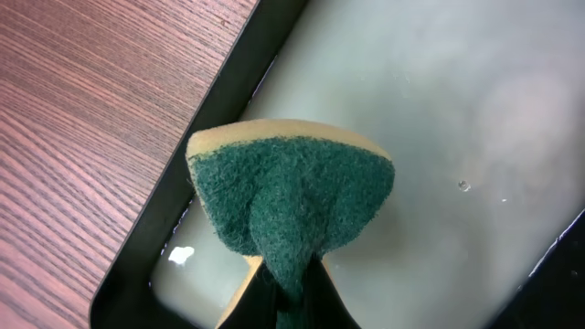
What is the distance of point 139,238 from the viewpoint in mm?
133

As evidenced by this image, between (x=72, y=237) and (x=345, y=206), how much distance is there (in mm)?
175

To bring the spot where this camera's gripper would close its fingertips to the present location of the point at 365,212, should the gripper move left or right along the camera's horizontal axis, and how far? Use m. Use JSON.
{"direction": "right", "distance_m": 0.022}

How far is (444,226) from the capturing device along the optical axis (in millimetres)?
154

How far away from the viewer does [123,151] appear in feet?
0.542

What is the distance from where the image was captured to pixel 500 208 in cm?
15.1

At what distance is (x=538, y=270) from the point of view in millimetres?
150

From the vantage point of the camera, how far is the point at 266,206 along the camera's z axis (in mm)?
78

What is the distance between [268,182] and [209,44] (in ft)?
0.359

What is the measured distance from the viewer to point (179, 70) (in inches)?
6.23

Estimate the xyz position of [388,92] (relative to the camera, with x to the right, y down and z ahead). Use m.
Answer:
(0.048, -0.036, 0.149)

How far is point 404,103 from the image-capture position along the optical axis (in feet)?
0.488

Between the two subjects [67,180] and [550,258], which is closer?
[550,258]

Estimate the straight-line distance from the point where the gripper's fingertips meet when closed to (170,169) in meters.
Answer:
0.065

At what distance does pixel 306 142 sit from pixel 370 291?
0.119m

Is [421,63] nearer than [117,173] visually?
Yes

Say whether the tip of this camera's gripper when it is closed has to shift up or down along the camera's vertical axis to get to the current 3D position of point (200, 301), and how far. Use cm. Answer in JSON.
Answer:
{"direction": "down", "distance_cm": 4.4}

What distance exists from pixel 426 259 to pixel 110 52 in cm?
20.3

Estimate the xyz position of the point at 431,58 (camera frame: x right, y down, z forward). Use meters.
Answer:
(0.068, -0.052, 0.145)

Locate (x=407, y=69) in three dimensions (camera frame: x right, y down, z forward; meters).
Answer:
(0.057, -0.047, 0.147)

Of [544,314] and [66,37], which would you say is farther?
[66,37]

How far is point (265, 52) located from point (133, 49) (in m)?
0.076

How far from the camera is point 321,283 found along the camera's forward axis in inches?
2.83

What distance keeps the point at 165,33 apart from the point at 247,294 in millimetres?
145

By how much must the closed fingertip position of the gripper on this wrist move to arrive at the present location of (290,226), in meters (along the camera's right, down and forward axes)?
(0.000, -0.018, -0.018)
